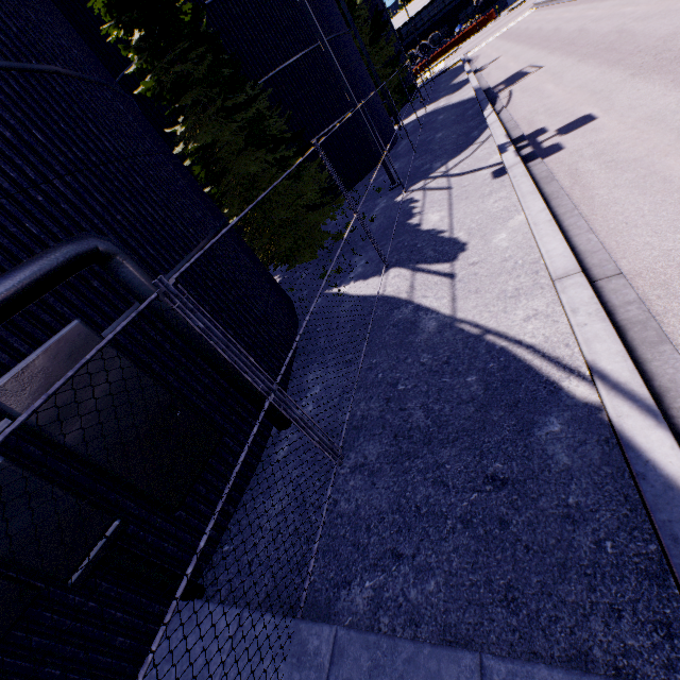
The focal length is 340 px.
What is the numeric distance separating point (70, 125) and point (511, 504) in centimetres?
740

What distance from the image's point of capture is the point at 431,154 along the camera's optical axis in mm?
14266

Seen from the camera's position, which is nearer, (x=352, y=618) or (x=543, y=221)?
(x=352, y=618)

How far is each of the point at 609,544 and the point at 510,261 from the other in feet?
15.7

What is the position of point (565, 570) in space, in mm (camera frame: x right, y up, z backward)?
(1868, -1903, -2812)

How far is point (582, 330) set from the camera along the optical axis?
12.4 ft

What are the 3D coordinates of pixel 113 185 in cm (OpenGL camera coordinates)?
(-340, 232, -509)

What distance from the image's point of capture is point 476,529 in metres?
3.21

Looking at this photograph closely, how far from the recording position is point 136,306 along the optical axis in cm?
466

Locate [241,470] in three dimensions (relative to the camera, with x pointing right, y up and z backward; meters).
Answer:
(-1.54, -2.04, -5.32)

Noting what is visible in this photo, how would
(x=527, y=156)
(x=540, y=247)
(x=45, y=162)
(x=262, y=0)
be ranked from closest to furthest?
(x=45, y=162) → (x=540, y=247) → (x=527, y=156) → (x=262, y=0)

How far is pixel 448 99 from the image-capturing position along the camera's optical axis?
75.7 feet

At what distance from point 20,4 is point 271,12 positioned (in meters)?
13.4

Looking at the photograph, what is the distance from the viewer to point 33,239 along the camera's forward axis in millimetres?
3906

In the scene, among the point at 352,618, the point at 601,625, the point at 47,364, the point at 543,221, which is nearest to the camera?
the point at 601,625

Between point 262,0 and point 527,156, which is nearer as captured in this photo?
point 527,156

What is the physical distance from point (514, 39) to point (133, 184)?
32.8m

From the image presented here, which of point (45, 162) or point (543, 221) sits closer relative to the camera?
point (45, 162)

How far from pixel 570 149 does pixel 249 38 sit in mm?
14218

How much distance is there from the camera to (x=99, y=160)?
5.06 metres

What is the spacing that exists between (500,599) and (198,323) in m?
3.59

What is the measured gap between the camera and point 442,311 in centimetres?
627

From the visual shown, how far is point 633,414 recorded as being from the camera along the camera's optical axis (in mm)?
2912
